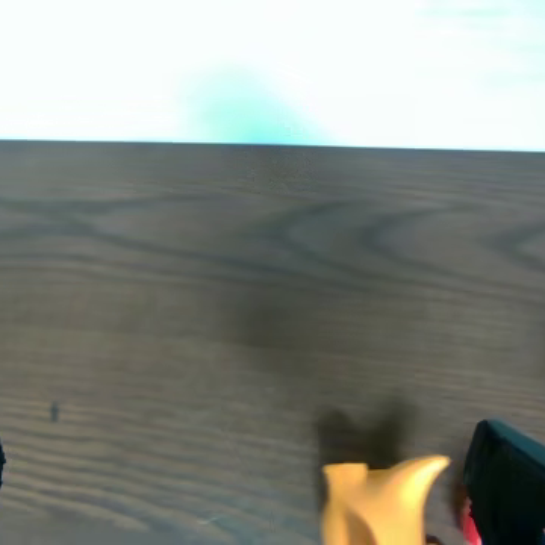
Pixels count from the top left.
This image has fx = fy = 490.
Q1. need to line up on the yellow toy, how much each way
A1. 9.0 cm right, then 17.2 cm down

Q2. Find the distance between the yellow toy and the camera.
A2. 28.5 cm

